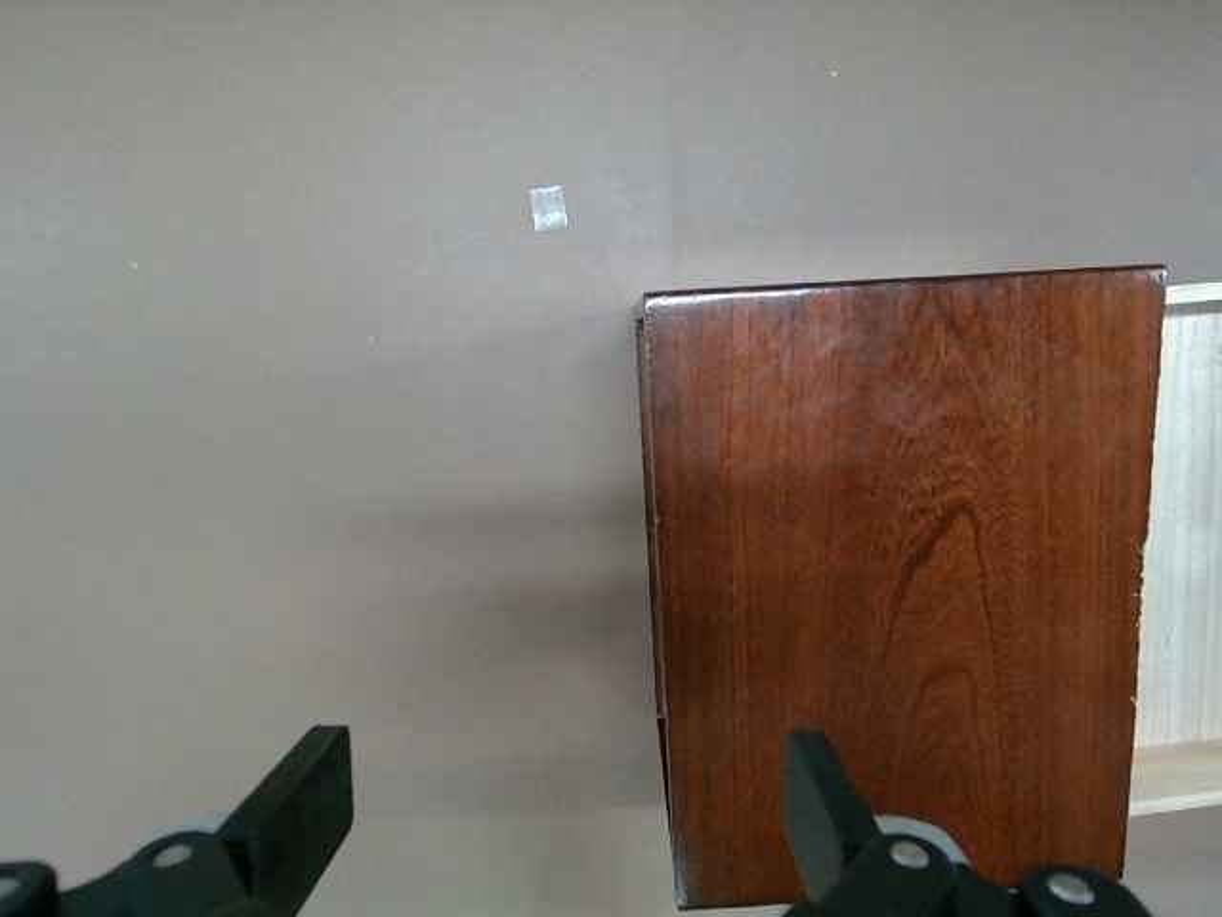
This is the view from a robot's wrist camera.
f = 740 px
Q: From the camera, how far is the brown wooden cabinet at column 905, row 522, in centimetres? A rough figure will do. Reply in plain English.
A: Depth: 38 centimeters.
